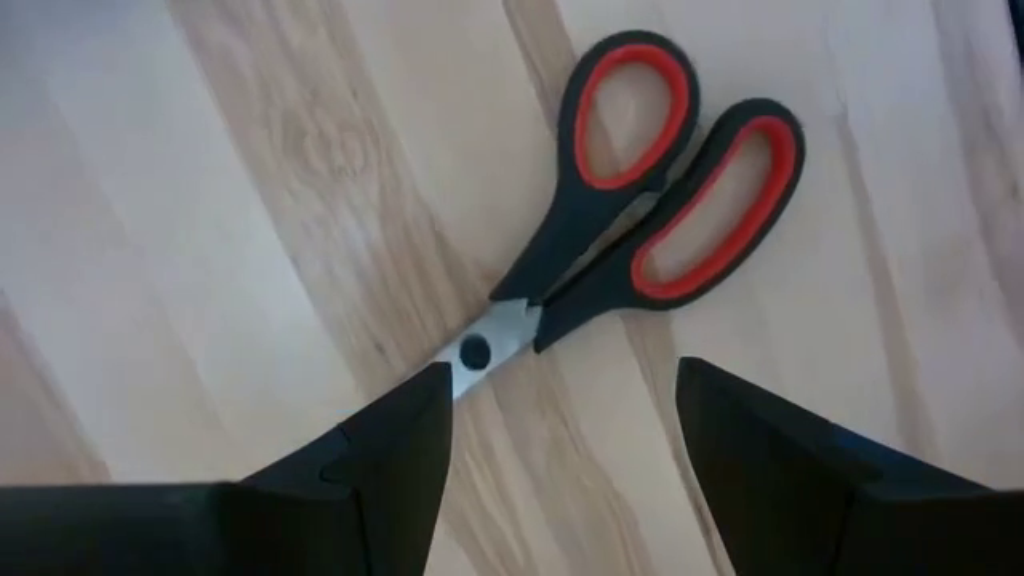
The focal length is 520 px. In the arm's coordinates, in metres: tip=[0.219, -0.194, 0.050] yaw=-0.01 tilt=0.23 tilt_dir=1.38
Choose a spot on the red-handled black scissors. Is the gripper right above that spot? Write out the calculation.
Red-handled black scissors: at (535, 312)
Going straight down, the gripper lands at: (541, 328)
Error right in the picture ≈ -0.002 m
Error up in the picture ≈ 0.005 m
Picture right, in the arm's axes = (cos(yaw), sin(yaw)) = (cos(-0.01), sin(-0.01)) = (1.000, -0.010)
Picture up, in the arm's axes = (-sin(yaw), cos(yaw)) = (0.010, 1.000)
Move = error right × picture right + error up × picture up = -0.002 × (1.000, -0.010) + 0.005 × (0.010, 1.000) = (-0.002, 0.005) m
Target = tip + move = (0.219, -0.194) + (-0.002, 0.005) = (0.217, -0.189) m
Distance to move = √((-0.002)² + 0.005²) = 0.005 m
Lined up (within 0.02 m)? 0.005 < 0.02, so yes
